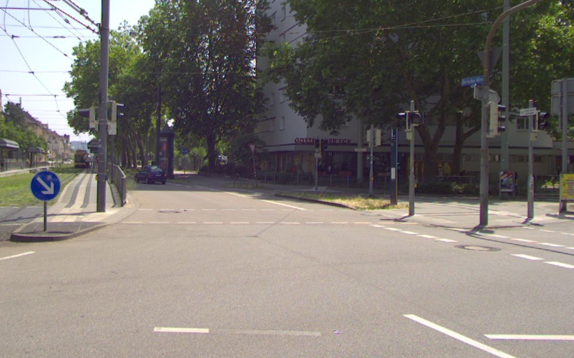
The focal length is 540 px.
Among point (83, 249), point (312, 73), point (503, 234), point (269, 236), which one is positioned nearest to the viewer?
point (83, 249)

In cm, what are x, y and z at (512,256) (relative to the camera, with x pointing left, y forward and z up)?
(-357, 966, -119)

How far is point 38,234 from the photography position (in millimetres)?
9586

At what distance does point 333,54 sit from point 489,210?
17.1 meters

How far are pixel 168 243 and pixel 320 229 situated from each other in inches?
164

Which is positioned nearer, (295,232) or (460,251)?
(460,251)

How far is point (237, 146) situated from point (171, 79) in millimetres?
11174

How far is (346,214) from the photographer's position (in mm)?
17192

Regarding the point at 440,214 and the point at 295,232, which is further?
the point at 440,214

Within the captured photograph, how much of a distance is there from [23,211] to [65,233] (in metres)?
5.68

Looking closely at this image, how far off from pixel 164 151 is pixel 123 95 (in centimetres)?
962

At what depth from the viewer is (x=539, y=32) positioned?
32.1 meters

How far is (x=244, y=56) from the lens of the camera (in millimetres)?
53701

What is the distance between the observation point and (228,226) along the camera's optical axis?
12.8 meters

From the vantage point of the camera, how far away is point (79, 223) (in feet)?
38.2

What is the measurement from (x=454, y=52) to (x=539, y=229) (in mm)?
18922

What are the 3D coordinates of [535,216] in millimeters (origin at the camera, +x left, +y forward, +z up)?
(-7356, 18130, -1064)

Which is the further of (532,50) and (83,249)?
(532,50)

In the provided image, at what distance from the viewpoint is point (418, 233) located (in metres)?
12.7

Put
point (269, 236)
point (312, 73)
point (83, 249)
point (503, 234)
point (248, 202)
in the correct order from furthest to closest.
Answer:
point (312, 73) → point (248, 202) → point (503, 234) → point (269, 236) → point (83, 249)

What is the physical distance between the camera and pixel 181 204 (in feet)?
64.0

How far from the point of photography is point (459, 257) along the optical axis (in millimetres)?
9270

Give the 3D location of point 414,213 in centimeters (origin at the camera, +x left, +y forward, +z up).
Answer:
(-389, 1820, -102)
